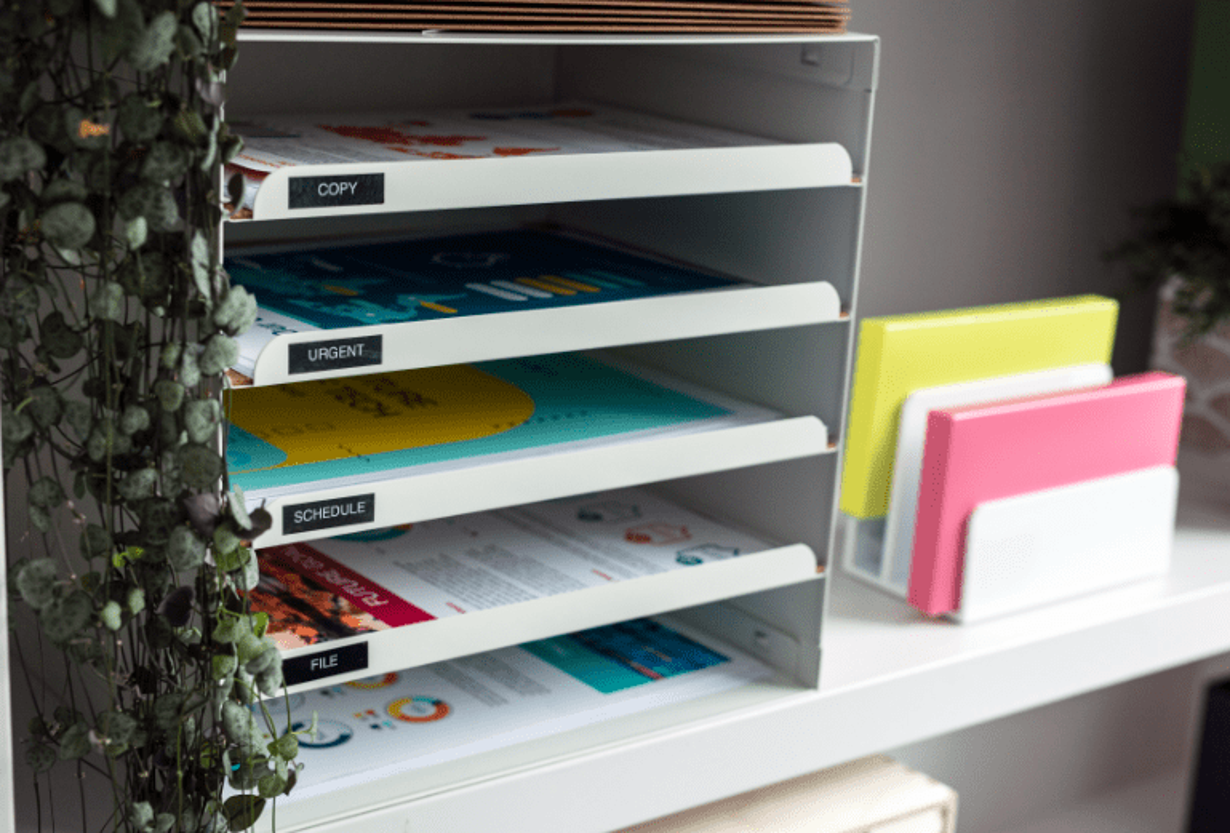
1. how far is it the paper tray shelf seen at x=568, y=176 to the yellow notebook seen at x=954, y=363
a) 1310mm
b) 366mm
c) 693mm
b
2. How far does the teal colored paper seen at x=554, y=422 lie from the point of view of this shot?
a) 1000mm
b) 1923mm
a
3. Is the yellow notebook seen at x=954, y=363 out past 1700mm from the camera?
a) No
b) Yes
a
4. Can you tell how far the paper tray shelf seen at x=568, y=176 is from the camera?
a) 3514mm
b) 903mm
c) 1420mm
d) 2234mm
b
5. If you stretched a string from the pink notebook seen at x=1030, y=462 straight to the surface at x=632, y=223, how long would it be?
a) 979mm
b) 141mm
c) 270mm
d) 514mm
c
6. For the log: distance between the teal colored paper seen at x=554, y=422 and the surface at x=1086, y=426?
a) 361mm
b) 540mm
a
7. What's the depth of the pink notebook seen at x=1030, y=462 in this frame?
a) 1169mm
b) 1675mm
a
8. What's the depth of the surface at x=1086, y=426 in this frame?
a) 787mm
b) 341mm
c) 518mm
d) 1194mm
d
